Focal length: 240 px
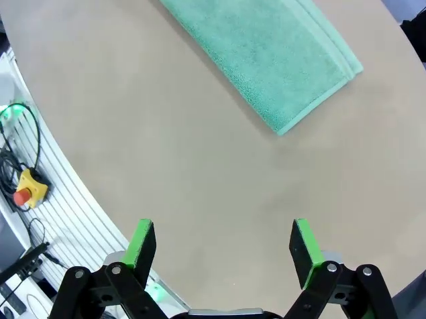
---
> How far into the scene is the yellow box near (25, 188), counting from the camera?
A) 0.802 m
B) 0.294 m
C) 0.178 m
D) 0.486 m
D)
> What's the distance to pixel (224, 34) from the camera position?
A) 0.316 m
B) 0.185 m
A)
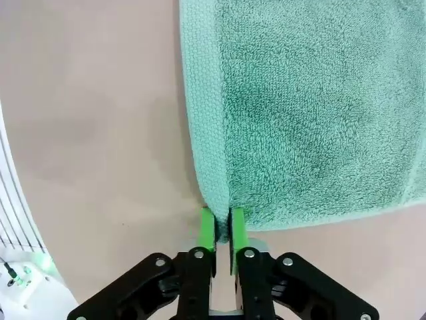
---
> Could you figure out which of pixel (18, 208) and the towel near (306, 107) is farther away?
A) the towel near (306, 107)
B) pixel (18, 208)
B)
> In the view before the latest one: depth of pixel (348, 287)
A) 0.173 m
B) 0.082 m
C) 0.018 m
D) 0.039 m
B)
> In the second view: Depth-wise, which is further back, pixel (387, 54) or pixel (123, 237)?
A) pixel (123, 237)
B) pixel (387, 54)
A)
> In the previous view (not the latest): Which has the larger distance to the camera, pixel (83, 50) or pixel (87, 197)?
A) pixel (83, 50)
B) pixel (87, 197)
B)
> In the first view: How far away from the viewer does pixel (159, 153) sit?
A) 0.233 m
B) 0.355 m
B)
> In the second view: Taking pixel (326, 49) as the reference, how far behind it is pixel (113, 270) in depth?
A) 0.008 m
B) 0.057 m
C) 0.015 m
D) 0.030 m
B)
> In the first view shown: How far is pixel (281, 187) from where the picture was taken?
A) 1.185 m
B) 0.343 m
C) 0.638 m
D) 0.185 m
B)
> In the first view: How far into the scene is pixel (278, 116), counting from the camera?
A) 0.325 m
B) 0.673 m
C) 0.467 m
A)
